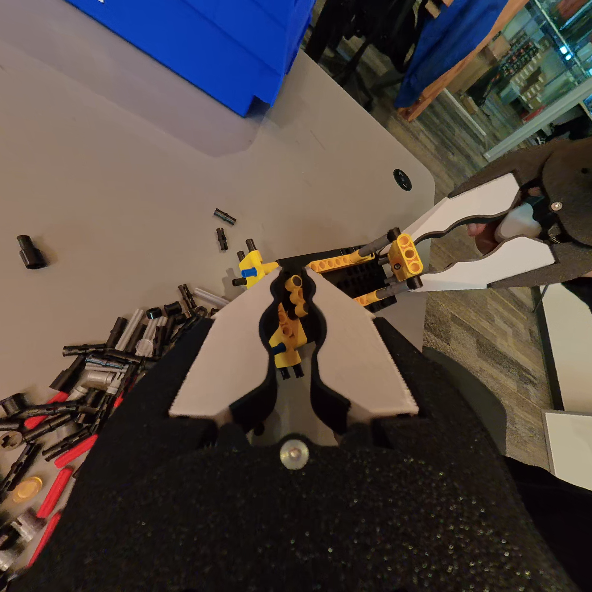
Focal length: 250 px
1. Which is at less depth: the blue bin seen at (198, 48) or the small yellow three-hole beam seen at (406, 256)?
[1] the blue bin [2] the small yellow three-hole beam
2
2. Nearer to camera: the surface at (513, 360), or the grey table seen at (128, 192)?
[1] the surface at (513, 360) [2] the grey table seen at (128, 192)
2
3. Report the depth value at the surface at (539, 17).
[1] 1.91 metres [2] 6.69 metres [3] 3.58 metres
3
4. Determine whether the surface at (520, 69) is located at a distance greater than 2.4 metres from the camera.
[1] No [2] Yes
2
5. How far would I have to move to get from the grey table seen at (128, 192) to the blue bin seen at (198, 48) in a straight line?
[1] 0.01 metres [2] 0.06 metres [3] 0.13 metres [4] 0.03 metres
3
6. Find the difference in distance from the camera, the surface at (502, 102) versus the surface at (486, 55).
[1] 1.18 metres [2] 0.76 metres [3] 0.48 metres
1
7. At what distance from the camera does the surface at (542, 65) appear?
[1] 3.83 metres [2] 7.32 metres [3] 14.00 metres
1
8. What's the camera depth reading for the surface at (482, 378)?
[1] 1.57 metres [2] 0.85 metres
1
